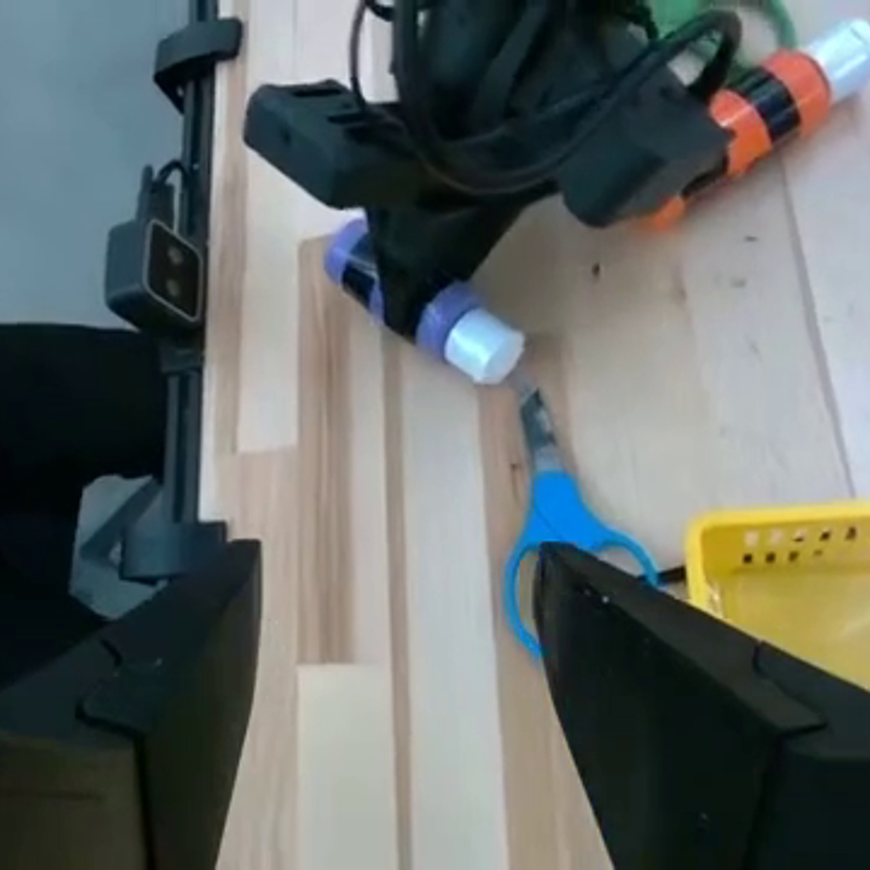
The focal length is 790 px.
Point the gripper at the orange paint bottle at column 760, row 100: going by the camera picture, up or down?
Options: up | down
up
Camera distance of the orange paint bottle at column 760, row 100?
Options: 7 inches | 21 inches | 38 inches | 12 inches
12 inches
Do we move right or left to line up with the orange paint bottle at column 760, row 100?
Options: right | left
right
